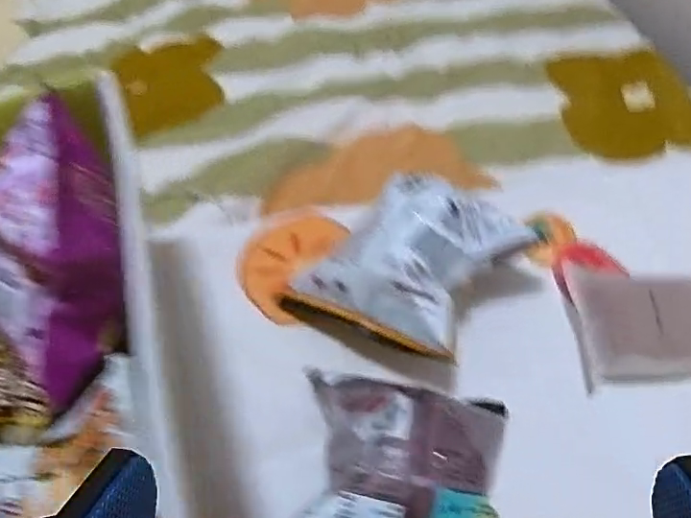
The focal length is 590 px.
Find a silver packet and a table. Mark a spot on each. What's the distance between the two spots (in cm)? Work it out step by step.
Silver packet: pixel (407, 270), depth ≈ 31.8 cm
Table: pixel (599, 452), depth ≈ 33.8 cm
Gap in the image plane ≈ 15.9 cm
Depth gap = 33.8 − 31.8 = 2.0 cm
Distance = √(gap in the image plane² + depth gap²) = √(15.9² + 2.0²) = 16.0 cm
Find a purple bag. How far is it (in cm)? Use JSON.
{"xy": [60, 239], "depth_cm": 23.2}
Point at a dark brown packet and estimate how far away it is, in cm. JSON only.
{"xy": [407, 499], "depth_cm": 24.8}
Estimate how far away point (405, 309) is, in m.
0.317
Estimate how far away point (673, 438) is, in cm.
34.4
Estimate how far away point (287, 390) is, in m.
0.345
